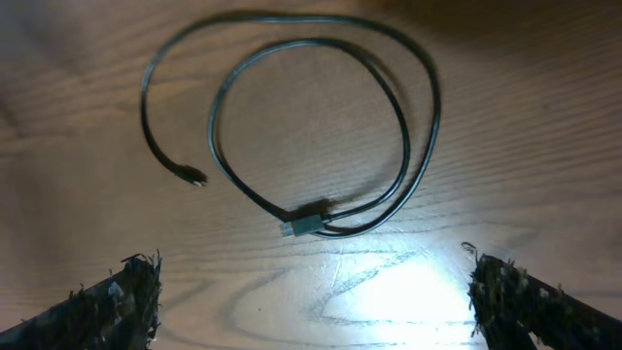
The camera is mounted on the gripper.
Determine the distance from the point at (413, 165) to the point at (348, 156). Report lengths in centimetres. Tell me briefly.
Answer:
My estimate is 4.9 centimetres.
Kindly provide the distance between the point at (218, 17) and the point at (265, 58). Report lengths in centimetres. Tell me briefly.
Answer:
roughly 5.5 centimetres
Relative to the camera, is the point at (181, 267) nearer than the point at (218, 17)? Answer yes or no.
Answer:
no
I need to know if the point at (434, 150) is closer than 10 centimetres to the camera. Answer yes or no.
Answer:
no
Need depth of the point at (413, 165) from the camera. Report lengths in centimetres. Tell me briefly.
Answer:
The depth is 23.5 centimetres.
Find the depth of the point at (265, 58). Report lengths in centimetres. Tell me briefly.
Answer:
Around 25.4 centimetres.
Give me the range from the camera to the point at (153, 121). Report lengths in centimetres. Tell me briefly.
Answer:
It's about 29.7 centimetres away.
